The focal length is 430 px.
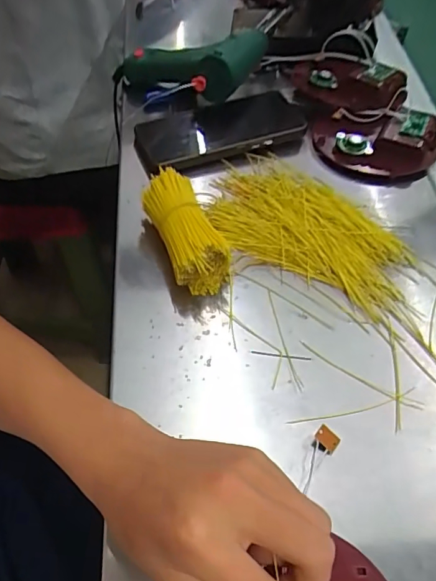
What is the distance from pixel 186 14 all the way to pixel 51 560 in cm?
80.7

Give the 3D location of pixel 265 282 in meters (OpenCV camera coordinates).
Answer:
(0.038, -0.001, 0.388)

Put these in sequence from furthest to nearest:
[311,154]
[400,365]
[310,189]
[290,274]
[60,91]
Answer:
1. [60,91]
2. [311,154]
3. [310,189]
4. [290,274]
5. [400,365]

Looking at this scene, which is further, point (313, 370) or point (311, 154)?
point (311, 154)

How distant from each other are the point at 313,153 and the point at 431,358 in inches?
9.89

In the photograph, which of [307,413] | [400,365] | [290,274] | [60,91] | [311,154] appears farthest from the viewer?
[60,91]

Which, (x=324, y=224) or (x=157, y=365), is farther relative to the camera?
(x=324, y=224)

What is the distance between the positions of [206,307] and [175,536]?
0.216m

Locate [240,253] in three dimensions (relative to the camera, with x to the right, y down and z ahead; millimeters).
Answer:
(18, -26, 406)

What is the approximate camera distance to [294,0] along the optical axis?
0.641 m

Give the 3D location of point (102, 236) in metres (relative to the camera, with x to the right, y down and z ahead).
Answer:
(-0.227, -0.096, 0.883)

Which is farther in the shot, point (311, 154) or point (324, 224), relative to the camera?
point (311, 154)

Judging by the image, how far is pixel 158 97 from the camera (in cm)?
55.8

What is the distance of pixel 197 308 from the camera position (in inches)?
14.40

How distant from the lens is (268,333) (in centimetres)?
34.9

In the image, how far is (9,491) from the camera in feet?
1.078

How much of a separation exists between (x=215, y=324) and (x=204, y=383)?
0.183 feet

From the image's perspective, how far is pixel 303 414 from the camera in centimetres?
30.2

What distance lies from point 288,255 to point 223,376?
129 mm

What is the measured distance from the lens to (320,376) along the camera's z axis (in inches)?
12.88

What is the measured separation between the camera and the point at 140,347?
0.337 meters

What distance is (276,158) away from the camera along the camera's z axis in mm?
498

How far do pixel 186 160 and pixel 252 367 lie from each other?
9.76 inches
